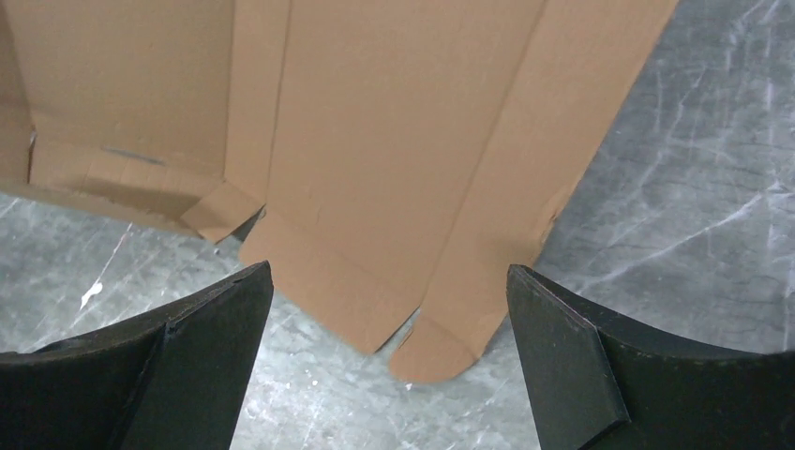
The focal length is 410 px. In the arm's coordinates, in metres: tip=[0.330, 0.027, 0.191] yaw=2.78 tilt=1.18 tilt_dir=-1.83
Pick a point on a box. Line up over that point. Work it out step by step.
Box: pixel (366, 116)
Where the gripper would land: (456, 311)
Gap right in the picture ≈ -0.052 m
Gap up in the picture ≈ 0.134 m
Picture right, in the arm's axes = (cos(yaw), sin(yaw)) = (cos(2.78), sin(2.78)) = (-0.935, 0.354)
Picture up, in the arm's axes = (-sin(yaw), cos(yaw)) = (-0.354, -0.935)
Move = gap right × picture right + gap up × picture up = -0.052 × (-0.935, 0.354) + 0.134 × (-0.354, -0.935) = (0.001, -0.144) m
New position = tip + move = (0.330, 0.027) + (0.001, -0.144) = (0.331, -0.117) m
Distance to move = √(0.001² + (-0.144)²) = 0.144 m
Lined up before moving (within 0.02 m)? 0.144 ≥ 0.02, so no
